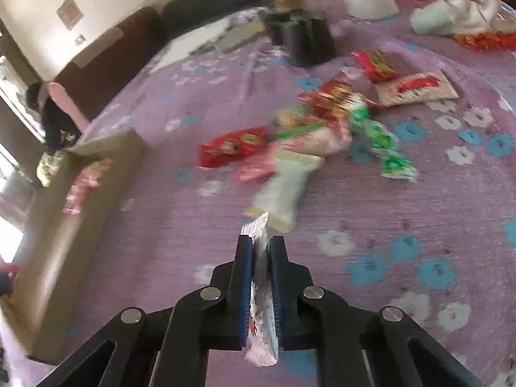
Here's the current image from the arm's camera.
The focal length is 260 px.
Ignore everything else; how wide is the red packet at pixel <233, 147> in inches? I'd estimate 1.0 inches.
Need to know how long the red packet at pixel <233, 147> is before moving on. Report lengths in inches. Around 2.5 inches long.
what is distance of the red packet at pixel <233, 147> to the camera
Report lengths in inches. About 8.8 inches from the camera.
